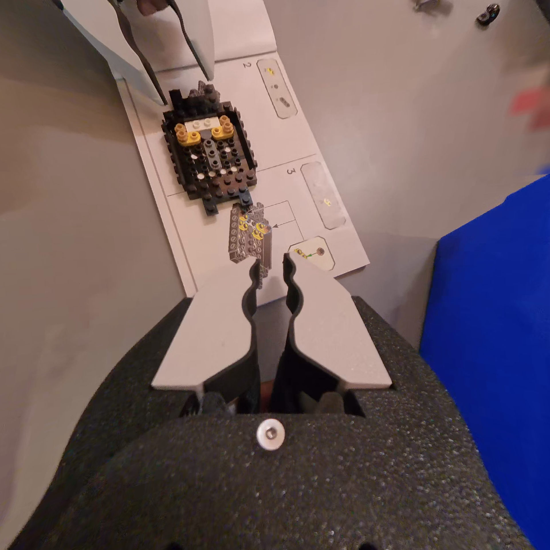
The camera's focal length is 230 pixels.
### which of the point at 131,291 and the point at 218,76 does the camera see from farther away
The point at 218,76.

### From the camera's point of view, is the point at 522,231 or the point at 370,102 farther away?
The point at 370,102.

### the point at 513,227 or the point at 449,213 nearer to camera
The point at 513,227.

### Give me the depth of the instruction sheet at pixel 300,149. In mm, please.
180mm.

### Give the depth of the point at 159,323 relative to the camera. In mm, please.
82mm.

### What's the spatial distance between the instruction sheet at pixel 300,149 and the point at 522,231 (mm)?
144mm.

